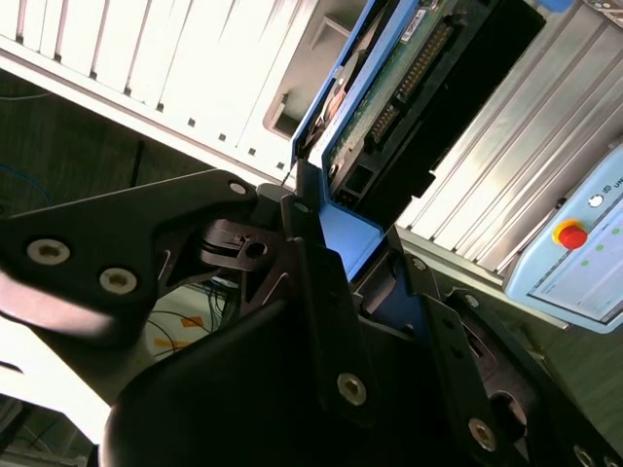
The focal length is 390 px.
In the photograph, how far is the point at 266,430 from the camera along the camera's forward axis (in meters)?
0.060

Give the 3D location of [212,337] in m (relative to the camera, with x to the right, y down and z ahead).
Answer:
(-0.018, 0.019, 0.071)

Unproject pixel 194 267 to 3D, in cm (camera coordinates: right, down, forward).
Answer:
(-3.1, 1.0, 10.4)

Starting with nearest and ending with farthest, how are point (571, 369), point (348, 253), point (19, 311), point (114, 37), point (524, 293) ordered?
point (19, 311), point (348, 253), point (114, 37), point (524, 293), point (571, 369)

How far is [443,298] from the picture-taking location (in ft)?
0.410

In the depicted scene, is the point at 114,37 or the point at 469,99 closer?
the point at 469,99

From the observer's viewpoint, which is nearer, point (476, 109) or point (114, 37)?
point (476, 109)

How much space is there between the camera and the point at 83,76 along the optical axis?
17.27 inches

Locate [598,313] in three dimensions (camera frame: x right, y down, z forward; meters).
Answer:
(0.435, 0.125, 0.576)

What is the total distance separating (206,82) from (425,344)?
0.429 meters

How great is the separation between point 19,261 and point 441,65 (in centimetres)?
11.0

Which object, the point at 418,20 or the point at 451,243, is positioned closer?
the point at 418,20

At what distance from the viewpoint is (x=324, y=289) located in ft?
0.279

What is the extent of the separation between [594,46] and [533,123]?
0.307 feet

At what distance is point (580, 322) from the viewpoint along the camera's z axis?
1.898 feet

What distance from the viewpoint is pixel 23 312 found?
0.063 m

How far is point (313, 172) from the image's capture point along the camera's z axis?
0.152 meters

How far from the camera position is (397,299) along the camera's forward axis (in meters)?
0.116

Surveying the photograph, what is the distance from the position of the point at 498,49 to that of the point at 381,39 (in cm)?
5.5

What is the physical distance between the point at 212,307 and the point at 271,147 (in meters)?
1.137

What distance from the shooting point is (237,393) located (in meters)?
0.063

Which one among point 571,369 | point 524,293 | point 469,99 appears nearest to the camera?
point 469,99

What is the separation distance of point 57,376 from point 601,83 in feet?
1.851
